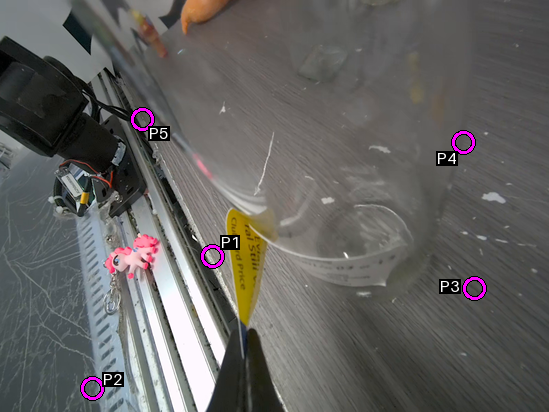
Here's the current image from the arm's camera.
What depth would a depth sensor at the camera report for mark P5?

34.6 centimeters.

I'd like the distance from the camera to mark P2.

19.2 centimeters.

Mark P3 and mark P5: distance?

41.9 centimeters.

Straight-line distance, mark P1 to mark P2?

15.7 centimeters.

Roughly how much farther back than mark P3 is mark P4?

3.5 centimeters.

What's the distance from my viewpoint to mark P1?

21.3 centimeters.

